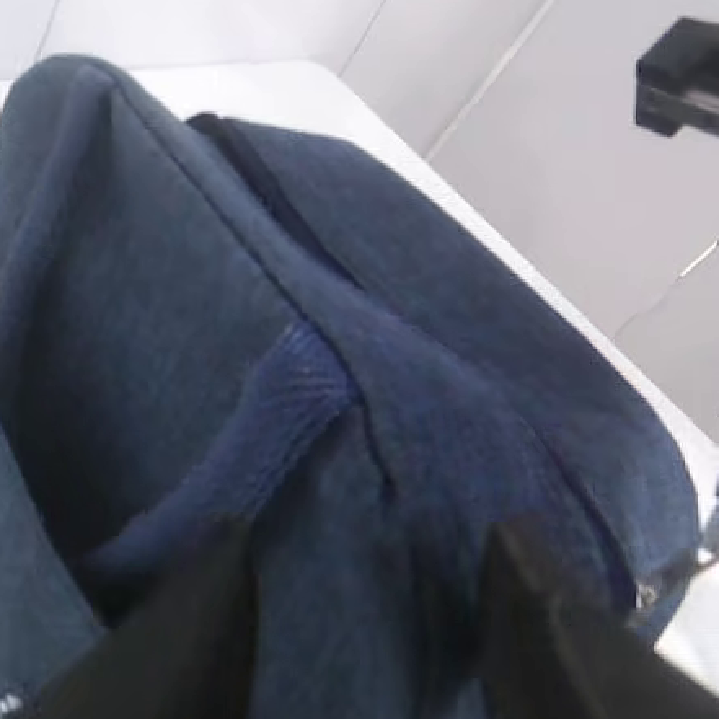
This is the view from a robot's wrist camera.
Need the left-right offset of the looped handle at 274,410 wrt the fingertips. 0.015 meters to the left to line up with the looped handle at 274,410.
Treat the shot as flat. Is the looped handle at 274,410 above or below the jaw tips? The looped handle at 274,410 appears above the jaw tips in the shot.
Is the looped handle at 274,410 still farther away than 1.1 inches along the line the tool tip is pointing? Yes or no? No
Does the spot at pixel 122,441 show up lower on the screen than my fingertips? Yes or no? No.
